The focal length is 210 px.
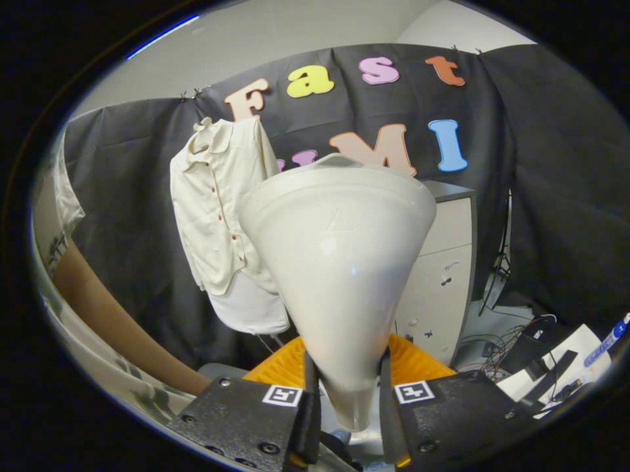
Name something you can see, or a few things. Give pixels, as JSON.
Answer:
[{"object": "blue marker", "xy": [619, 330]}, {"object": "white padded board", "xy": [251, 308]}, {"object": "grey cabinet", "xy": [445, 275]}, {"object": "cream button-up shirt", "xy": [215, 210]}]

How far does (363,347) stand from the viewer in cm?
8.8

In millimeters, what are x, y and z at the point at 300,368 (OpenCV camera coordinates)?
(-11, 76, 87)

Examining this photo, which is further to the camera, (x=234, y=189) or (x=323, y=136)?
(x=323, y=136)

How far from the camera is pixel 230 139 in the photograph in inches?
16.14

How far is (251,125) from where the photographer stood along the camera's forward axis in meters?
0.401

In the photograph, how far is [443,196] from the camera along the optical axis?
1.106 ft

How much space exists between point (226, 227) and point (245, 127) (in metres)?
0.273

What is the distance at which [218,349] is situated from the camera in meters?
0.799

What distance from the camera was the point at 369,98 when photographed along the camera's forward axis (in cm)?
69.8

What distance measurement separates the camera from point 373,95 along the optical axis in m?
0.687

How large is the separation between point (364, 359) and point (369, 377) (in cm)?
1.7

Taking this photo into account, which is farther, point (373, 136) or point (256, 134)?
point (373, 136)

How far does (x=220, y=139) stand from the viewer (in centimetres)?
41.0

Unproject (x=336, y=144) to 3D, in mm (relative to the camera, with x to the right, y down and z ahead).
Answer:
(76, -437, 800)

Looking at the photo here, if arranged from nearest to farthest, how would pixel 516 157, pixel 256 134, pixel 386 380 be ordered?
1. pixel 386 380
2. pixel 256 134
3. pixel 516 157

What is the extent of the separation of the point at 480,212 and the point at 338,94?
0.917 meters

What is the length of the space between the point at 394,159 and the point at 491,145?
510 millimetres
